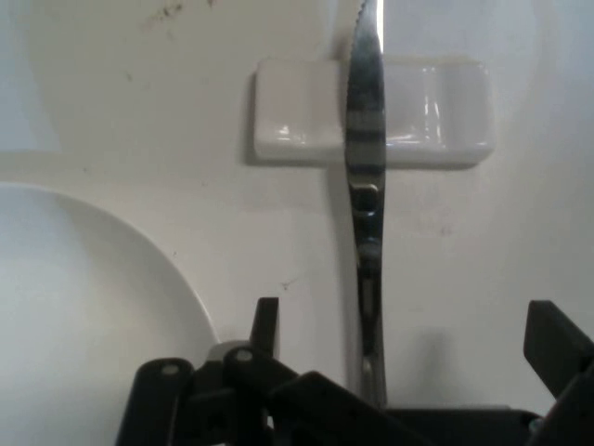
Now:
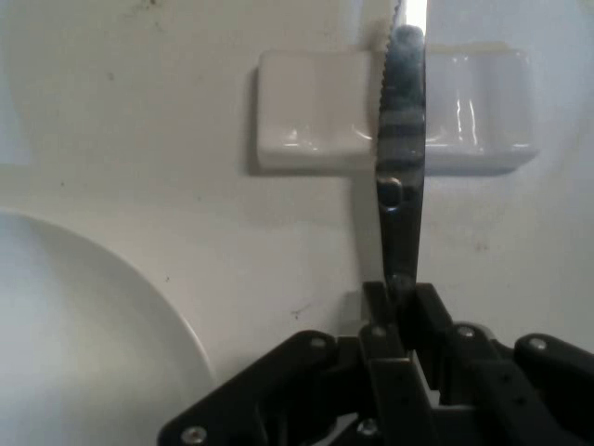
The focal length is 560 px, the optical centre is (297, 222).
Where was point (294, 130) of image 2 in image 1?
[285, 126]
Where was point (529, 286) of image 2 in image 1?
[485, 265]
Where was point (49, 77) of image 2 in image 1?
[74, 77]
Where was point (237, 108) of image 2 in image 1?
[237, 107]
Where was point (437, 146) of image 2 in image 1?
[406, 143]
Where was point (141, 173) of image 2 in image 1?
[153, 161]
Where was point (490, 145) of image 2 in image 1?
[452, 143]
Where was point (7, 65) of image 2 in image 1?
[38, 65]
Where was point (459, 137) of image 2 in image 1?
[426, 136]
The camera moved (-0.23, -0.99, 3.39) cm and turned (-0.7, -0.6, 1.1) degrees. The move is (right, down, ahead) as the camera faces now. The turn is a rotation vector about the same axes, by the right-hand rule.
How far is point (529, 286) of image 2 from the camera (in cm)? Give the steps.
Same point in image 1: (485, 265)
Lens distortion: small
Corrected for the turn = (485, 265) rotated by (0.7, 0.6, -1.1) degrees = (492, 255)
Disparity in x = 492 - 529 = -37 px
Pixels from centre = 492 - 297 = 195 px
Depth = (focal length · move right - pixels from centre · move ahead) / disparity = (560 · (-0.23) - 195 · 3.39) / (-37) = (-128.8 - 661.05) / (-37) = -789.85 / (-37) = 21.3 cm
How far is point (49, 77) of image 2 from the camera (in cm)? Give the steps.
Same point in image 1: (74, 77)
Lens distortion: small
Corrected for the turn = (74, 77) rotated by (0.7, 0.6, -1.1) degrees = (77, 75)
Disparity in x = 77 - 49 = 28 px
Pixels from centre = 77 - 297 = -220 px
Depth = (focal length · move right - pixels from centre · move ahead) / disparity = (560 · (-0.23) - (-220) · 3.39) / 28 = (-128.8 - (-745.8)) / 28 = 617 / 28 = 22.0 cm
